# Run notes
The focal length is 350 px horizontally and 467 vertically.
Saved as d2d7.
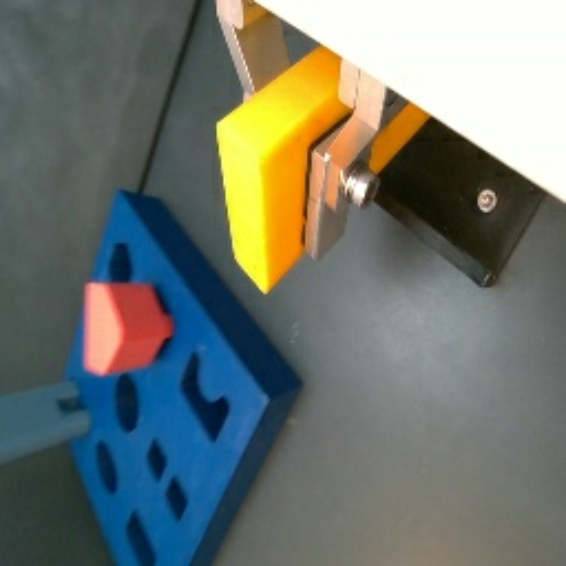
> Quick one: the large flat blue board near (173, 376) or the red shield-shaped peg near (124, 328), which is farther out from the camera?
large flat blue board
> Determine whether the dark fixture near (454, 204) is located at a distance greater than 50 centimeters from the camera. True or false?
false
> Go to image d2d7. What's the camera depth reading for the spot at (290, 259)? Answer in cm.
14.9
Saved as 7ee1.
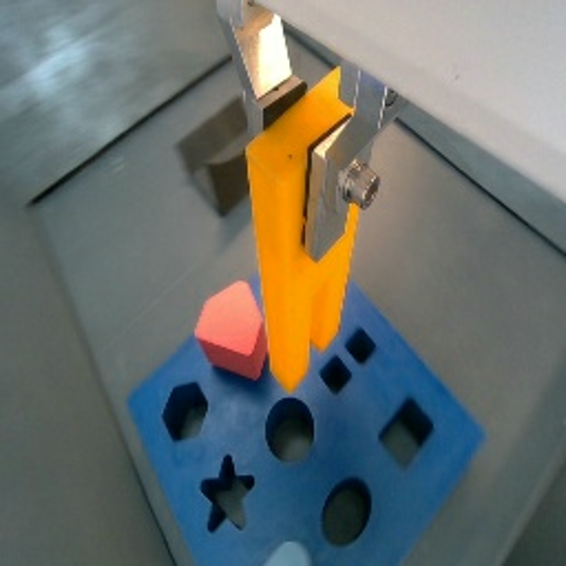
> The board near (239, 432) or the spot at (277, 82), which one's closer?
spot at (277, 82)
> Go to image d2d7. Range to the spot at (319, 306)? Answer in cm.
27.3
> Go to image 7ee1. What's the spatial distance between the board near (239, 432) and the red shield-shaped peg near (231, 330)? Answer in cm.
7.1
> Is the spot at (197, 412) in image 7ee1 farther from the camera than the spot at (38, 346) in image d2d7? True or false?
false
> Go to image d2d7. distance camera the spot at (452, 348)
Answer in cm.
22.0
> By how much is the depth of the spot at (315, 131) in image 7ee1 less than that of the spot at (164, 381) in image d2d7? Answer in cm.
17.3
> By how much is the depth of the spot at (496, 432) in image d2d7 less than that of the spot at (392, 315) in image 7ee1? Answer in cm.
18.5
